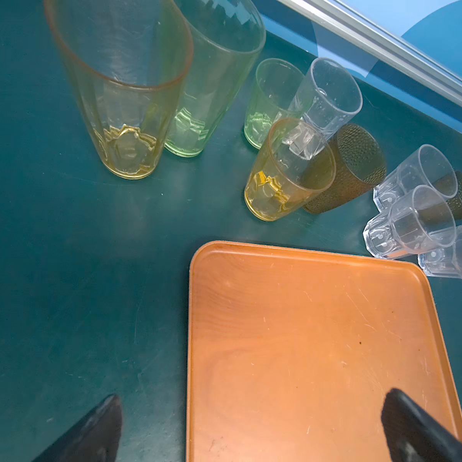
Camera's-eye view: which sideways move, right or left, would risk hitting the amber tumbler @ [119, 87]?
a) left
b) right

a

If you cut the picture in two and binned the half with the amber tumbler, which half, right or left, did you bin?
a) right
b) left

b

